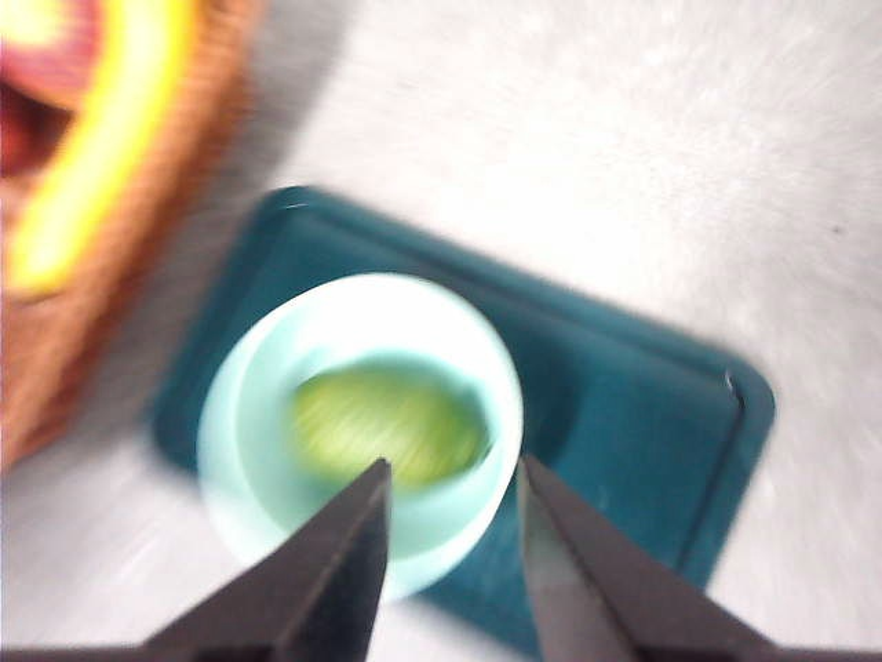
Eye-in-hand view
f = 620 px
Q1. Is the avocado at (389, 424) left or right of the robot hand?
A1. Left

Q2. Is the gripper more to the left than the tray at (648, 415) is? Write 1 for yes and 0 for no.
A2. 1

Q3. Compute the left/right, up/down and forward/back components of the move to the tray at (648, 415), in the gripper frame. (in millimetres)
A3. 86 millimetres to the right; 63 millimetres down; 138 millimetres forward

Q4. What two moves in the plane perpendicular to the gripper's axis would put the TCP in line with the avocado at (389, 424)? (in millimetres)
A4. 25 millimetres to the left; 48 millimetres down

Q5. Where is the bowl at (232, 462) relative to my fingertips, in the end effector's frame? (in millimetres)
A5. 88 millimetres to the left; 66 millimetres down; 107 millimetres forward

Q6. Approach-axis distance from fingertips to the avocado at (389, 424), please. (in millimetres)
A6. ~105 millimetres

